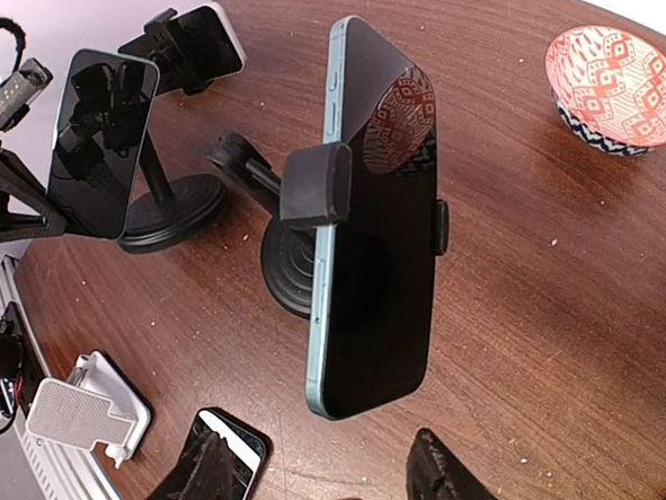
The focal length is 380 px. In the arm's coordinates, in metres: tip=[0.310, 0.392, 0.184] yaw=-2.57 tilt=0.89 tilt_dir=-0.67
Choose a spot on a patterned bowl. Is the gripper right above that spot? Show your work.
Patterned bowl: pixel (606, 75)
Spot straight below the gripper: (409, 418)
Error right in the image ≈ 0.212 m
Error up in the image ≈ 0.235 m
Image right, in the arm's axes = (cos(yaw), sin(yaw)) = (cos(-2.57), sin(-2.57)) = (-0.841, -0.541)
Image up, in the arm's axes = (-sin(yaw), cos(yaw)) = (0.541, -0.841)
Move = error right × image right + error up × image up = 0.212 × (-0.841, -0.541) + 0.235 × (0.541, -0.841) = (-0.051, -0.312) m
Goal = tip + move = (0.310, 0.392) + (-0.051, -0.312) = (0.259, 0.080) m
Length of the move = √((-0.051)² + (-0.312)²) = 0.316 m
Lined up (within 0.02 m)? 0.316 ≥ 0.02, so no
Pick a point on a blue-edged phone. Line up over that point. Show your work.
Blue-edged phone: pixel (374, 274)
Spot straight below the gripper: (409, 418)
Error right in the image ≈ 0.013 m, ignoring height (the point only appears left of the landing spot because of the viewpoint)
Error up in the image ≈ 0.056 m
Image right, in the arm's axes = (cos(yaw), sin(yaw)) = (cos(-2.57), sin(-2.57)) = (-0.841, -0.541)
Image up, in the arm's axes = (-sin(yaw), cos(yaw)) = (0.541, -0.841)
Move = error right × image right + error up × image up = 0.013 × (-0.841, -0.541) + 0.056 × (0.541, -0.841) = (0.019, -0.054) m
Goal = tip + move = (0.310, 0.392) + (0.019, -0.054) = (0.329, 0.338) m
Length of the move = √(0.019² + (-0.054)²) = 0.057 m
Lined up already (within 0.02 m)? 0.057 ≥ 0.02, so no
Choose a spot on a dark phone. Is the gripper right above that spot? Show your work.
Dark phone: pixel (104, 116)
Spot straight below the gripper: (409, 418)
Error right in the image ≈ -0.170 m
Error up in the image ≈ 0.198 m
Image right, in the arm's axes = (cos(yaw), sin(yaw)) = (cos(-2.57), sin(-2.57)) = (-0.841, -0.541)
Image up, in the arm's axes = (-sin(yaw), cos(yaw)) = (0.541, -0.841)
Move = error right × image right + error up × image up = -0.170 × (-0.841, -0.541) + 0.198 × (0.541, -0.841) = (0.250, -0.075) m
Goal = tip + move = (0.310, 0.392) + (0.250, -0.075) = (0.560, 0.317) m
Length of the move = √(0.250² + (-0.075)²) = 0.261 m
Lined up (within 0.02 m)? 0.261 ≥ 0.02, so no
